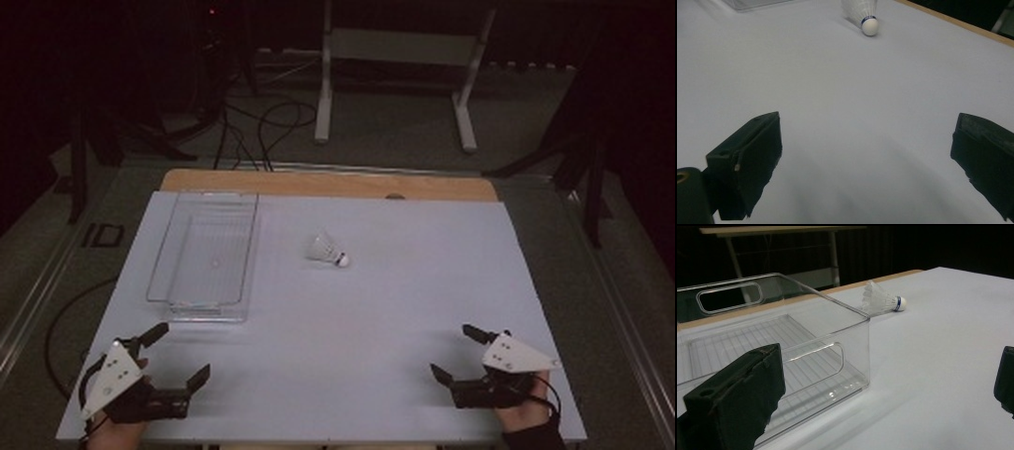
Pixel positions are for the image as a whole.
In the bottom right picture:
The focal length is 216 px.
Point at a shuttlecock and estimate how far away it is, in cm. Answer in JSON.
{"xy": [881, 300], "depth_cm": 37.6}
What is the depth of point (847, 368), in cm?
20.0
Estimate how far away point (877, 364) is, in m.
0.27
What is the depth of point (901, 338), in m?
0.32
